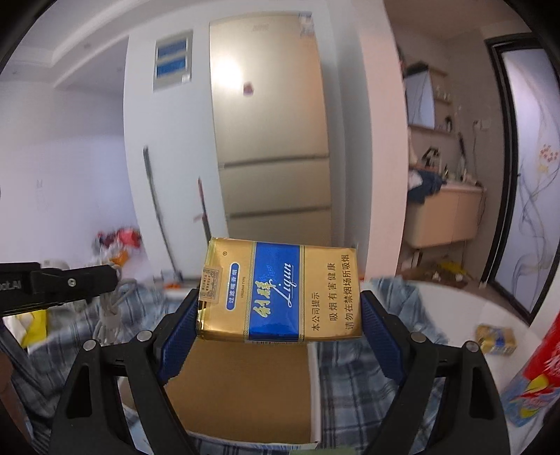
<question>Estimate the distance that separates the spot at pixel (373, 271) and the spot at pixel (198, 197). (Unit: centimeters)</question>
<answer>around 132.1 centimeters</answer>
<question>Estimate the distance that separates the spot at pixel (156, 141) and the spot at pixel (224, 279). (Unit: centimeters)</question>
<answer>around 167.6 centimeters</answer>
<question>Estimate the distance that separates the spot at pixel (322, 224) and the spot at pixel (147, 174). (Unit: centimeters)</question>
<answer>around 135.2 centimeters</answer>
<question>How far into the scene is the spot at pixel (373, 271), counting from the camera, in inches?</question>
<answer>around 50.0 inches</answer>
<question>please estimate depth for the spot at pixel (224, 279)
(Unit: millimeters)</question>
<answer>around 107 millimeters</answer>
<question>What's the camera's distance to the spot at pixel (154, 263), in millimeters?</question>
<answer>around 1694 millimeters</answer>
